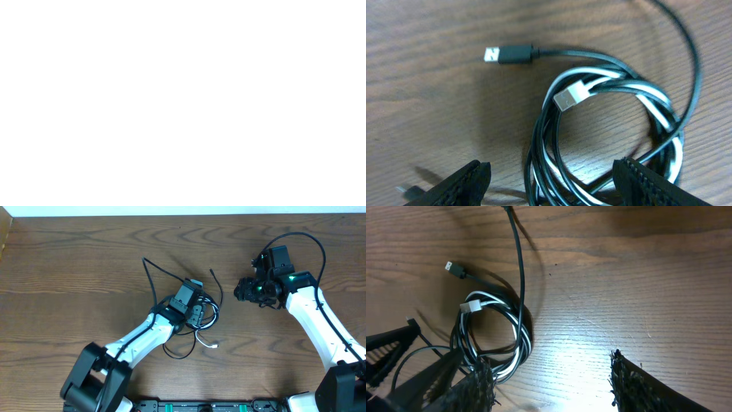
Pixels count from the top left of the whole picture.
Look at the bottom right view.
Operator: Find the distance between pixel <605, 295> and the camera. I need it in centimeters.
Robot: 20
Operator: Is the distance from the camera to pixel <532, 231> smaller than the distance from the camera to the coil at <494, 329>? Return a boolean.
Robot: True
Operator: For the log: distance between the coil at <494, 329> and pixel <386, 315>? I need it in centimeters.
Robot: 23
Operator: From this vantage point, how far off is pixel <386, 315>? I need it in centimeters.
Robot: 33
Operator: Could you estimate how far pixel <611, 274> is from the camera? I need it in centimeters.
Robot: 20
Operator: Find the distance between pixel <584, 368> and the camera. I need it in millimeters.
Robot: 224
